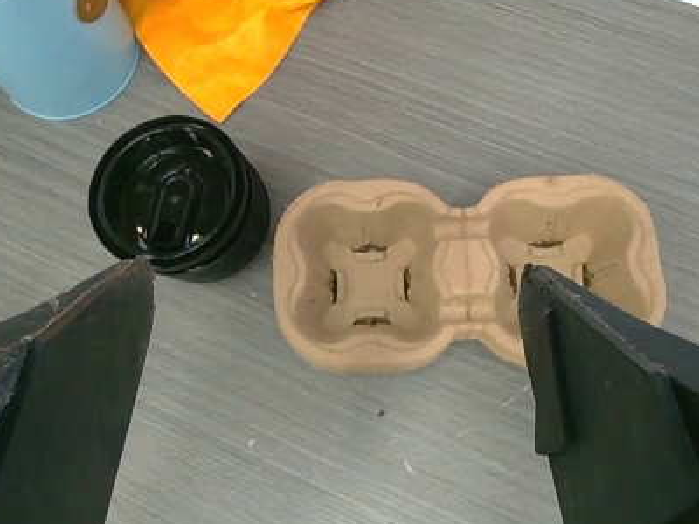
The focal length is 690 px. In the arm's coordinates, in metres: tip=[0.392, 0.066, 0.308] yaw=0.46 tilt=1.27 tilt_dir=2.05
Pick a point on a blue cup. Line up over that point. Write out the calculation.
Blue cup: at (37, 16)
Where the gripper would land: (360, 411)
Gap right in the image ≈ -0.189 m
Gap up in the image ≈ 0.211 m
Image right, in the arm's axes = (cos(yaw), sin(yaw)) = (cos(0.46), sin(0.46)) = (0.896, 0.444)
Image up, in the arm's axes = (-sin(yaw), cos(yaw)) = (-0.444, 0.896)
Move = gap right × image right + gap up × image up = -0.189 × (0.896, 0.444) + 0.211 × (-0.444, 0.896) = (-0.263, 0.105) m
New position = tip + move = (0.392, 0.066) + (-0.263, 0.105) = (0.129, 0.171) m
Length of the move = √((-0.263)² + 0.105²) = 0.283 m
Lined up to begin with (within 0.02 m)? 0.283 ≥ 0.02, so no
